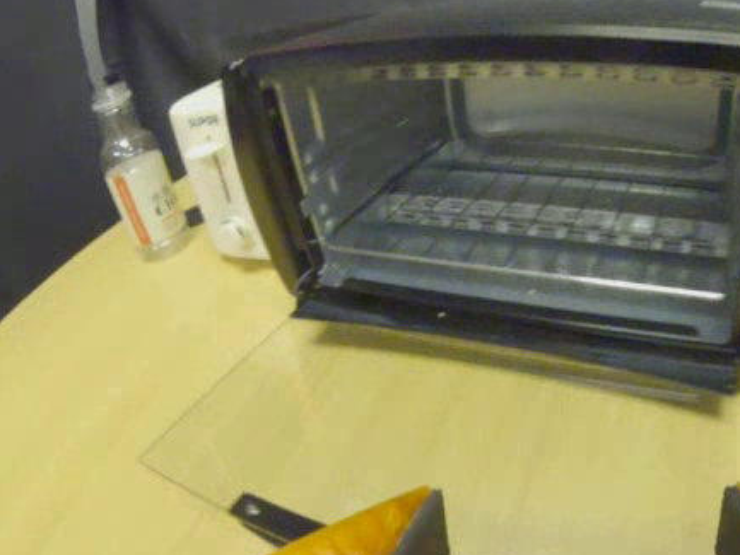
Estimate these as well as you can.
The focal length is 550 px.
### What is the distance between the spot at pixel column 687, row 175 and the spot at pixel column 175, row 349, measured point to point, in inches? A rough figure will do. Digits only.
17

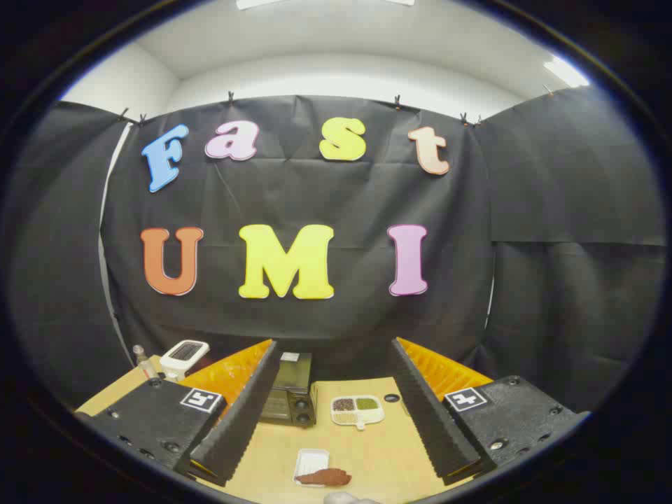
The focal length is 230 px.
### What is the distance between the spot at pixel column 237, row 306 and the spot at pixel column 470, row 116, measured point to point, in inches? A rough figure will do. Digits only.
60

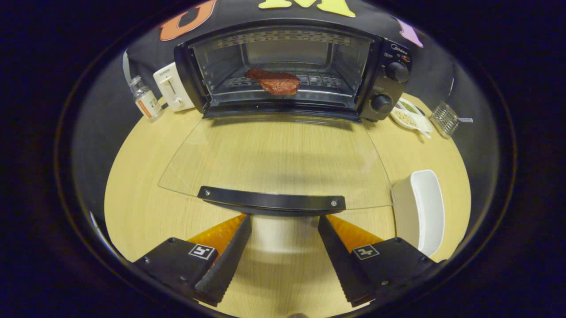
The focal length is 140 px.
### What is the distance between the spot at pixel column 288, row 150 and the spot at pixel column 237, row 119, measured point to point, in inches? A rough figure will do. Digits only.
5

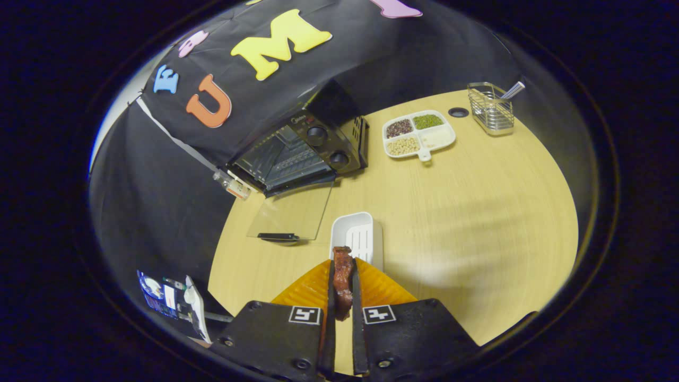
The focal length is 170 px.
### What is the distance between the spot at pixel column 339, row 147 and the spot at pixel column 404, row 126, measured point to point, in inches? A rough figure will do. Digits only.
8

